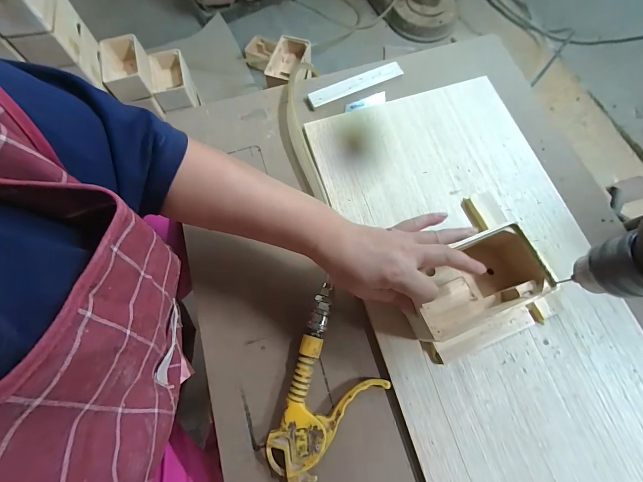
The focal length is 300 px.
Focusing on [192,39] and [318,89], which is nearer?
[318,89]

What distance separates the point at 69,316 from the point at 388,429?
0.926 feet

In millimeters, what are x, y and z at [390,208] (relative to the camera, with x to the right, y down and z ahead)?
(82, -38, 350)

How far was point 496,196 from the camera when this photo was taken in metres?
0.35

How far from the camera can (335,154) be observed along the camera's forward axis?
14.64 inches

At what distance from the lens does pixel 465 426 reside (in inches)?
11.00

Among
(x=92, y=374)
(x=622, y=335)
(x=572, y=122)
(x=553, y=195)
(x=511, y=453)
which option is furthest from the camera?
(x=572, y=122)

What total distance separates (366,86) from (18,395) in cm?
44.3

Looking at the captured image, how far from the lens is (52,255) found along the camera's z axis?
0.521 ft

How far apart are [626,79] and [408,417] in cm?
107.1

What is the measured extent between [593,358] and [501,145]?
252 mm

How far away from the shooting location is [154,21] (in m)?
1.07

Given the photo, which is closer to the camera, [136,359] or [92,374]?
[92,374]

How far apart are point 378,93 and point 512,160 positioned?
19.4 cm

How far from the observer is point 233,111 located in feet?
1.31

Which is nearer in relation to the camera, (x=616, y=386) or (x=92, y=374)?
(x=92, y=374)

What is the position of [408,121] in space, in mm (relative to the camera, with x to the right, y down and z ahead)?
(112, -153, 379)

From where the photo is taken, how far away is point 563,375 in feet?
0.95

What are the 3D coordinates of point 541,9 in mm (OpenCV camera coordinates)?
(711, -749, 956)

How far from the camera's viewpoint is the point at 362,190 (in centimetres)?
35.3

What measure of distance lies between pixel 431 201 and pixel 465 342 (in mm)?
159

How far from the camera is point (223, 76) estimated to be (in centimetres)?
94.7

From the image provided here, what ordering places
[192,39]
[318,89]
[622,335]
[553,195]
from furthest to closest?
[192,39] → [318,89] → [553,195] → [622,335]
